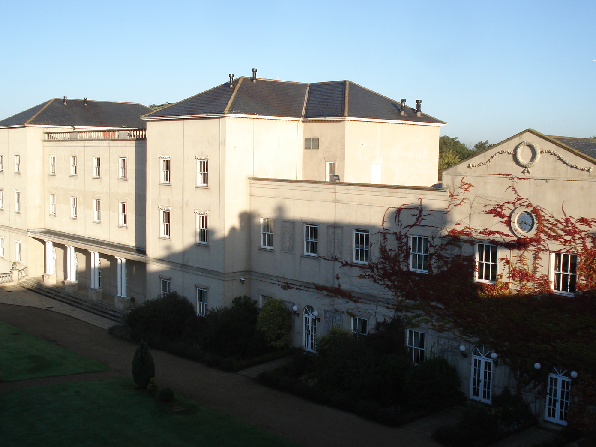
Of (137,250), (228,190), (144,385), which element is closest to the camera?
(144,385)

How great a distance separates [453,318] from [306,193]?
8746 mm

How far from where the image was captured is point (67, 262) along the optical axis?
140ft

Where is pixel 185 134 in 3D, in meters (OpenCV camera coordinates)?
(-5.44, -4.32, 31.05)

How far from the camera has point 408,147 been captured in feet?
107

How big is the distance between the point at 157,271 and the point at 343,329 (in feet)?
40.5

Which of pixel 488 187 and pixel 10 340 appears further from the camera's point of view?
pixel 10 340

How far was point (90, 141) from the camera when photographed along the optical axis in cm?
4011

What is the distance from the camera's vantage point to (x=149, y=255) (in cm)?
3421

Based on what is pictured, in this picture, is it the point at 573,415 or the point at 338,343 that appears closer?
the point at 573,415

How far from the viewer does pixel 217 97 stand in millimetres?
30894

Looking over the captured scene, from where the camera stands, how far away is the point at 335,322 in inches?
1044

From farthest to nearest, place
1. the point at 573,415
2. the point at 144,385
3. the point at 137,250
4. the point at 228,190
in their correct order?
the point at 137,250 > the point at 228,190 > the point at 144,385 > the point at 573,415

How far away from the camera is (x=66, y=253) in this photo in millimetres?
43639

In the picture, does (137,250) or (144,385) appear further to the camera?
(137,250)

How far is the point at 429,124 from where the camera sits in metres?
33.1

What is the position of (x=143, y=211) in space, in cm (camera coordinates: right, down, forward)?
(-886, -66, 3671)

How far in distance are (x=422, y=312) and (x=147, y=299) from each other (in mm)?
16901

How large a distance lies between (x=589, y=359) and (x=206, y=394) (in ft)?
43.7

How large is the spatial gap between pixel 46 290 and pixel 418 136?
2649 centimetres

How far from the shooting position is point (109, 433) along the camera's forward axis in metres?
20.1

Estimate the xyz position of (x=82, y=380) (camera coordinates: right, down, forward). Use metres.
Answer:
(-8.59, 6.26, 25.49)

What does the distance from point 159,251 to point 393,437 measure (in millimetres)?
18054
